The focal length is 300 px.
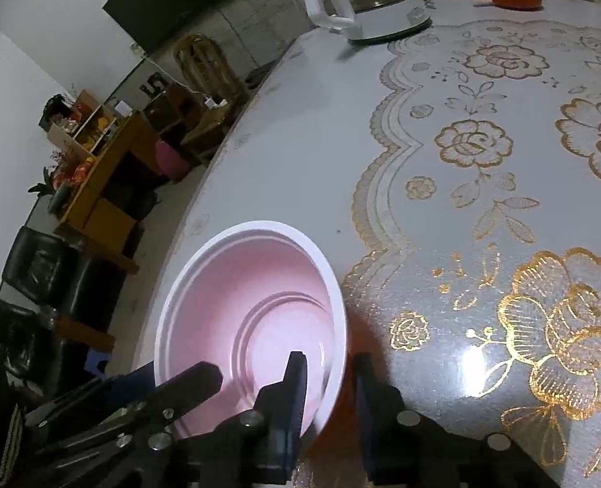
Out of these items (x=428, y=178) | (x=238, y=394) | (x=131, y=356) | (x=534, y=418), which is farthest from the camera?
(x=131, y=356)

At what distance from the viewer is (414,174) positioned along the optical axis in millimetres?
188

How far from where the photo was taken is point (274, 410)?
0.080 metres

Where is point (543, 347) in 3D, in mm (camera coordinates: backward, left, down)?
(-97, -110, 44)

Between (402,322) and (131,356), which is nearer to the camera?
(402,322)

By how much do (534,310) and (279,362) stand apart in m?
0.137

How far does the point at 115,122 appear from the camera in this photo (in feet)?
7.558

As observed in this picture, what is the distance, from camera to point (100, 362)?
6.004ft

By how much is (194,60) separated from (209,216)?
1999 mm

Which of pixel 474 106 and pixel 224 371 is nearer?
pixel 224 371

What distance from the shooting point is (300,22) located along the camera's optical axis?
4.675 ft

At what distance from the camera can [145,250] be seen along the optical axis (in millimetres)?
2252

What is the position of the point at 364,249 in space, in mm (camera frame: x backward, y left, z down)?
(-177, -38, 3)

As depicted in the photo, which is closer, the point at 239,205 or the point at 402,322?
the point at 402,322

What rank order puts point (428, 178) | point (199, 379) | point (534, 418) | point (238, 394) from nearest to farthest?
point (534, 418)
point (199, 379)
point (238, 394)
point (428, 178)

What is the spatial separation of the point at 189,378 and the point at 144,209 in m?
2.821

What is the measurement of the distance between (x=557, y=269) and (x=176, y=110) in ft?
7.974

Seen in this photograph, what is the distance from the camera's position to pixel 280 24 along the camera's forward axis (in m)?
1.462

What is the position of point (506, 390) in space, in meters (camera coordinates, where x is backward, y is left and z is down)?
(-0.098, -0.090, 0.062)

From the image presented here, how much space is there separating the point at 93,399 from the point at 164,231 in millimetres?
2287

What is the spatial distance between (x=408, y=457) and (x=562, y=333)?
10.2 centimetres

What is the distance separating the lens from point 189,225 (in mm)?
306

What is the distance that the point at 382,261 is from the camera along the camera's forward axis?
0.547ft
